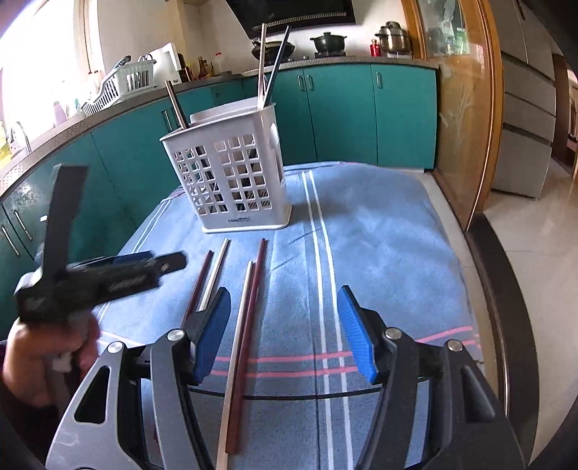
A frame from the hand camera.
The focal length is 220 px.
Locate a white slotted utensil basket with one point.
(231, 180)
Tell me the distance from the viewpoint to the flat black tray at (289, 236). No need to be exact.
Can't see any flat black tray.
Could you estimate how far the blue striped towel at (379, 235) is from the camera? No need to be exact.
25 cm.
